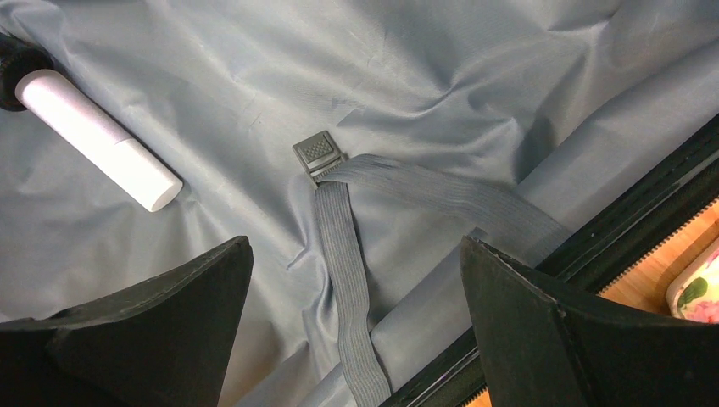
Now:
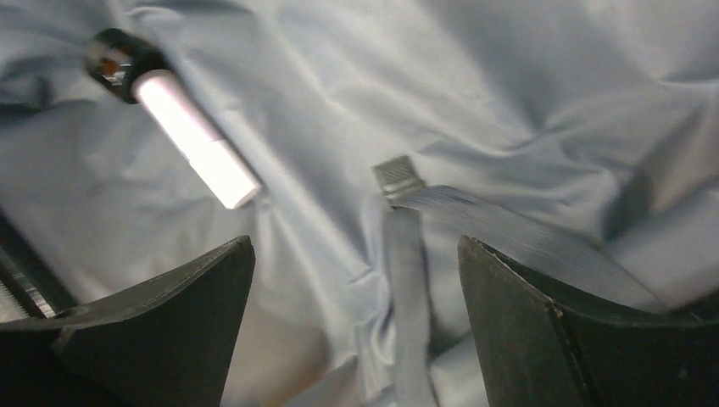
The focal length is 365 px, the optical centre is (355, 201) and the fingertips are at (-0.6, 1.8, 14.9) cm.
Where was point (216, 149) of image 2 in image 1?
[124, 149]
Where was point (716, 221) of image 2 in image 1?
[604, 147]
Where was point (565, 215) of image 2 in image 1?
[480, 166]
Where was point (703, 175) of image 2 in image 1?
[590, 110]
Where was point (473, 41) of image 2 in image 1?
[373, 7]
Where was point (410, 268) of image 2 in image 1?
[345, 242]
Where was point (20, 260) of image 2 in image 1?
out of view
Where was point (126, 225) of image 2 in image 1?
[31, 245]
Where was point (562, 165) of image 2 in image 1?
[472, 119]
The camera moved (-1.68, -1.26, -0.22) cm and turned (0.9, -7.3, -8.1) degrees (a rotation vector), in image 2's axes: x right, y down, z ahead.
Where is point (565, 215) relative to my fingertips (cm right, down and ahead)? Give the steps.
Match in image 1: (480, 166)
Lens distortion: small
Without the rotation = (480, 166) rotated by (-0.9, 7.3, 8.1) degrees = (538, 192)
Shift in x = 538 - 565 = -27 px
Pixels from centre = 538 - 355 = 183 px
Depth = (focal length * move right - pixels from centre * move ahead) / shift = (365 * (-1.68) - 183 * (-0.22)) / (-27) = (-613.2 - (-40.26)) / (-27) = -572.94 / (-27) = 21.2 cm
Right of the camera = (x - centre x) * depth / focal length = (565 - 355) * 21.2 / 365 = 12.2 cm
Down from the camera = (y - centre y) * depth / focal length = (215 - 201) * 21.2 / 365 = 0.8 cm
From the fingertips = (right, down, depth) - fingertips = (12.2, 0.8, 21.2) - (-0.6, 1.8, 14.9) = (12.8, -1.0, 6.3) cm
Between the fingers? no
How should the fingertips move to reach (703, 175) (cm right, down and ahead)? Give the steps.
Match in image 1: (590, 110)
Lens distortion: small
Without the rotation = (590, 110) rotated by (-0.9, 7.3, 8.1) degrees = (673, 148)
Shift in x = 673 - 703 = -30 px
Pixels from centre = 673 - 355 = 318 px
Depth = (focal length * move right - pixels from centre * move ahead) / shift = (365 * (-1.68) - 318 * (-0.22)) / (-30) = (-613.2 - (-69.96)) / (-30) = -543.24 / (-30) = 18.1 cm
Right of the camera: about 17.5 cm
Down from the camera: about -1.3 cm
From the fingertips = (right, down, depth) - fingertips = (17.5, -1.3, 18.1) - (-0.6, 1.8, 14.9) = (18.1, -3.1, 3.2) cm
Between the fingers? no
